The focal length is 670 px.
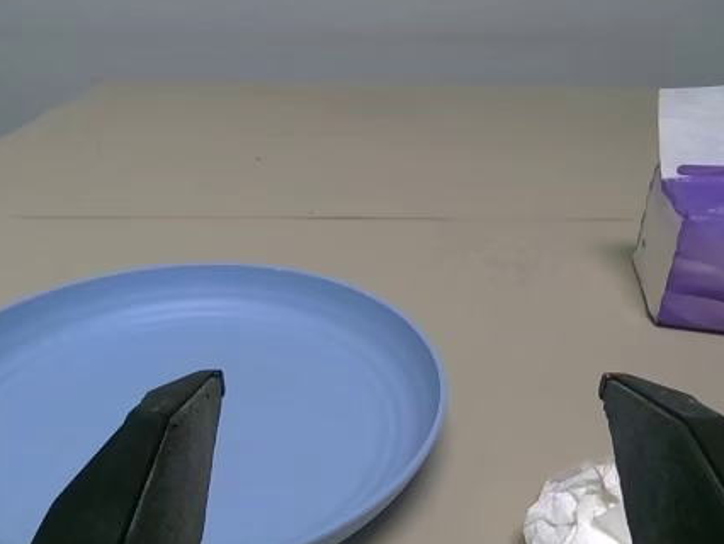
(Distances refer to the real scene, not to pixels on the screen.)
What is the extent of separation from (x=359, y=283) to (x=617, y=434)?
25.5 cm

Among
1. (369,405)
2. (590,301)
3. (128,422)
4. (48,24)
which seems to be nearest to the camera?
(128,422)

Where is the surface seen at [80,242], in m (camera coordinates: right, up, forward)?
(-0.175, 0.018, 0.411)

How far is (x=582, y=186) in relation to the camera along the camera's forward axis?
0.538 metres

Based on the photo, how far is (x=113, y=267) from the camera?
0.376 m

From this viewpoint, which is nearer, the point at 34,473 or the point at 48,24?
the point at 34,473

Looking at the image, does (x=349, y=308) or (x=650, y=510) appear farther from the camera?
(x=349, y=308)

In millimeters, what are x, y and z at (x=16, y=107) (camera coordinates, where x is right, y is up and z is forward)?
(-701, 332, 1352)

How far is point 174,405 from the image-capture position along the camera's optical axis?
9.8cm

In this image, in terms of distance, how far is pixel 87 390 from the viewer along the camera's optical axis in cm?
25.3

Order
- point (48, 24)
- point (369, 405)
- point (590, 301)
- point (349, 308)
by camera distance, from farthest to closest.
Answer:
point (48, 24)
point (590, 301)
point (349, 308)
point (369, 405)

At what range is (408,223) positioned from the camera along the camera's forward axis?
0.453m

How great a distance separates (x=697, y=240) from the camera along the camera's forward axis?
301 millimetres

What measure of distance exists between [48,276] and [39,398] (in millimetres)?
137

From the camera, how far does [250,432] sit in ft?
0.763

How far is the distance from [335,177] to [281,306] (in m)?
0.271

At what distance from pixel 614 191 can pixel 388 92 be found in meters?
0.501

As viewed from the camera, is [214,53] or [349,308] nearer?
[349,308]

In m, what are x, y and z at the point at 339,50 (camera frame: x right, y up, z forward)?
(-0.046, 0.427, 1.322)

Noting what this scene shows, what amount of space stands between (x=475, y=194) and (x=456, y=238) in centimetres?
10.1

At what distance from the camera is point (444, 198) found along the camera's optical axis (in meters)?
0.507

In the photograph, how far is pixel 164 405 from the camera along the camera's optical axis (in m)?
0.097

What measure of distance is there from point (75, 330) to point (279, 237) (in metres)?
0.165
